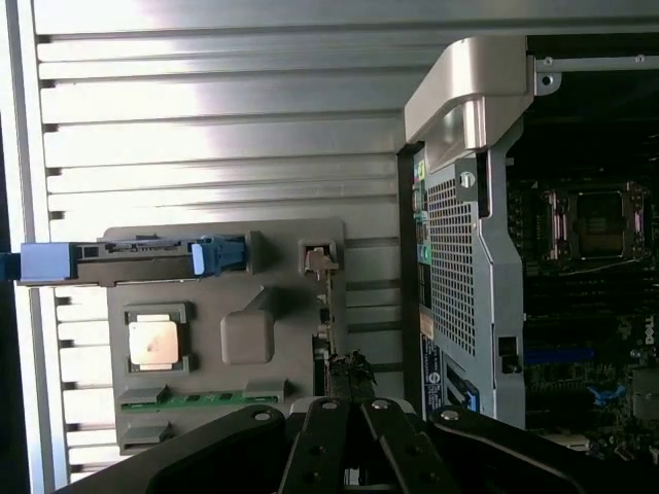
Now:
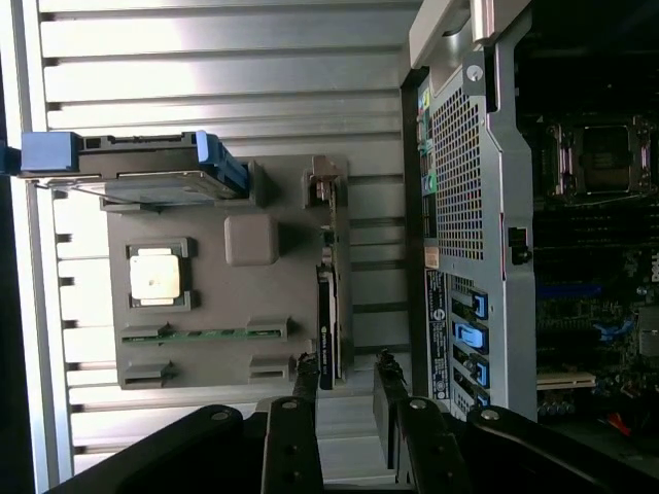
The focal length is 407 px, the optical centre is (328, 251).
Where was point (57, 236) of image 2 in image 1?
[56, 299]
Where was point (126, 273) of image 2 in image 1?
[125, 339]
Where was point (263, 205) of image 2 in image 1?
[260, 270]
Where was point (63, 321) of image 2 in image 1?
[63, 383]
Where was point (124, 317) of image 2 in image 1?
[123, 381]
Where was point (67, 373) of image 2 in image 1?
[67, 433]
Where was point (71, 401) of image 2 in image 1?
[71, 462]
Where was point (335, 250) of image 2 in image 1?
[330, 329]
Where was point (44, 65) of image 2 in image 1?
[44, 131]
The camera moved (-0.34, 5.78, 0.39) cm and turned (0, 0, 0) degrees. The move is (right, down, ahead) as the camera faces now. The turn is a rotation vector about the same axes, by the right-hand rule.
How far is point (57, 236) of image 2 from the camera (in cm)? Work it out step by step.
In image 1: (56, 299)
Lens distortion: small
Corrected for the turn = (56, 299) rotated by (0, 0, 0) degrees = (56, 299)
Disparity in y = 299 − 236 = 63 px
Pixels from centre = 299 − 251 = 48 px
Depth = (focal length × move down − pixels from centre × move ahead) / disparity = (407 × 5.78 − 48 × 0.39) / 63 = (2352.46 − 18.72) / 63 = 2333.74 / 63 = 37.0 cm
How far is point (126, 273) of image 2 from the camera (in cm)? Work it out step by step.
In image 1: (125, 339)
Lens distortion: small
Corrected for the turn = (125, 339) rotated by (0, 0, 0) degrees = (125, 339)
Disparity in y = 339 − 273 = 66 px
Pixels from centre = 339 − 251 = 88 px
Depth = (focal length × move down − pixels from centre × move ahead) / disparity = (407 × 5.78 − 88 × 0.39) / 66 = (2352.46 − 34.32) / 66 = 2318.14 / 66 = 35.1 cm
